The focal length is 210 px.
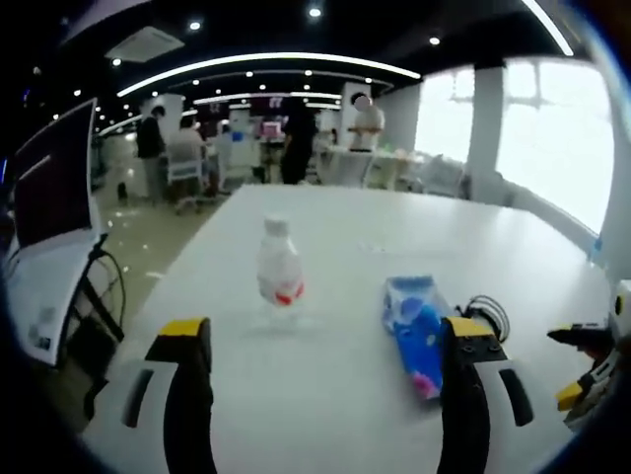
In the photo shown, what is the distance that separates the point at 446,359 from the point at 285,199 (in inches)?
30.32

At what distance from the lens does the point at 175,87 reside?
3.42 metres

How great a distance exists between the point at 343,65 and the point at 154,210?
16.122 ft

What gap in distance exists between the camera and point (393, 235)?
23.13 inches

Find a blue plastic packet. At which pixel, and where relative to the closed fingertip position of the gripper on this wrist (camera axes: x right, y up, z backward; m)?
(414, 331), offset (0.128, -0.088, -0.124)

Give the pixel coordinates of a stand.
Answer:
(54,211)

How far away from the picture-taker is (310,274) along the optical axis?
0.41 m

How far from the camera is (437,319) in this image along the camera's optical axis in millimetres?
236

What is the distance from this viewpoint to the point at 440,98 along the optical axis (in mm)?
2966

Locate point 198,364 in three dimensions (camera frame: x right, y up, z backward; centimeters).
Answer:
(-5.2, -5.5, -6.2)

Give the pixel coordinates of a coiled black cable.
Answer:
[488, 311]

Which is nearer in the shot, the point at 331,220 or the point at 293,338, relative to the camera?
the point at 293,338

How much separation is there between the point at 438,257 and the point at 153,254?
90.02 inches

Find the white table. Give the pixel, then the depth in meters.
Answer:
(336, 217), 0.671 meters

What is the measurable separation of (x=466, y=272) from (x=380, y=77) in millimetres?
5626

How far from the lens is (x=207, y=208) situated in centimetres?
255.8

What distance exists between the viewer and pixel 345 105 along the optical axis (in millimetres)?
4808

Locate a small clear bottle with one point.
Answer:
(279, 271)

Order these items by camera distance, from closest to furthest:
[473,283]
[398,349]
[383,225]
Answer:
[398,349]
[473,283]
[383,225]

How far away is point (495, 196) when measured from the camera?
1223 millimetres

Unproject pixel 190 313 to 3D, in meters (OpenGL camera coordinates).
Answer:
(-0.219, -0.135, -0.275)

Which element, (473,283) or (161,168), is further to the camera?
(161,168)
